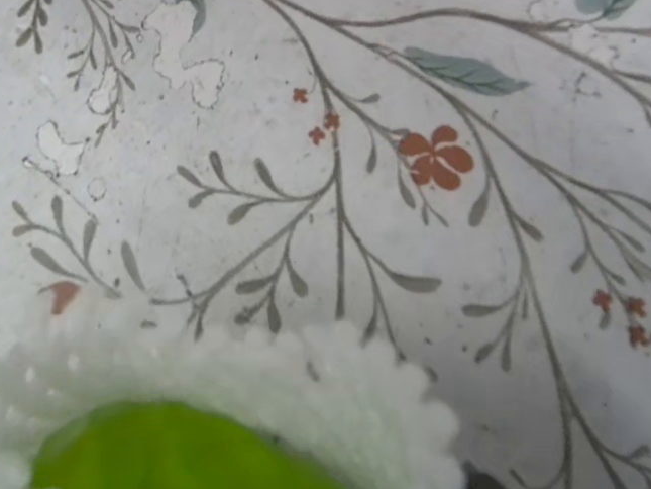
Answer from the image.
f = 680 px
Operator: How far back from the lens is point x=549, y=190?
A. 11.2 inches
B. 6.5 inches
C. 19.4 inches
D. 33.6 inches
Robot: B.
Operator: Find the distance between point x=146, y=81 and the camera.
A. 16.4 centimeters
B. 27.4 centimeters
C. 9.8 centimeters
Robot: A.
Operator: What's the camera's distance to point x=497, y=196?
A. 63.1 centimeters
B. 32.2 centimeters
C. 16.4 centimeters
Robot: C.
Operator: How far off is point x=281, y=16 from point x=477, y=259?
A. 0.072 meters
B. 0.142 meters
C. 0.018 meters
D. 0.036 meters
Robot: A.
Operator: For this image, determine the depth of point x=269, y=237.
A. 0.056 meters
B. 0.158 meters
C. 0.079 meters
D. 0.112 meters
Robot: B.
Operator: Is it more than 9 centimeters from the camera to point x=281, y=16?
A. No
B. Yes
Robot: B.
